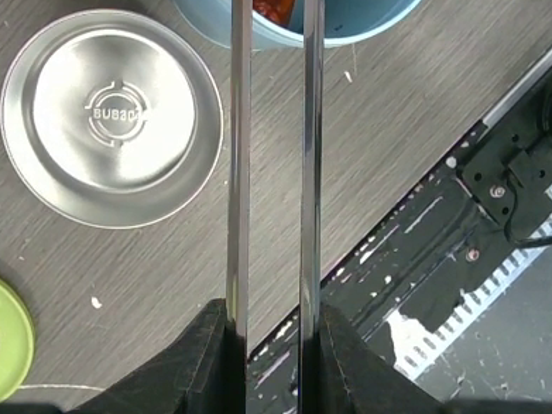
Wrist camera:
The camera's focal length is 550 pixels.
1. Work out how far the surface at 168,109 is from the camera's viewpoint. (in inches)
The surface at 168,109 appears at a camera distance of 14.1 inches.
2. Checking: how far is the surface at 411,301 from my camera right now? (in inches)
From the viewpoint of this photo, the surface at 411,301 is 17.4 inches away.
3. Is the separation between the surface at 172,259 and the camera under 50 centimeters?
Yes.
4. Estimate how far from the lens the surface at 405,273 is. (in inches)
In camera coordinates, the surface at 405,273 has a depth of 17.2 inches.
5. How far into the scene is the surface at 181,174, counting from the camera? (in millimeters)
The surface at 181,174 sits 365 millimeters from the camera.
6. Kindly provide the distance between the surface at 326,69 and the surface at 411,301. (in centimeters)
The distance separating the surface at 326,69 and the surface at 411,301 is roughly 19.4 centimeters.
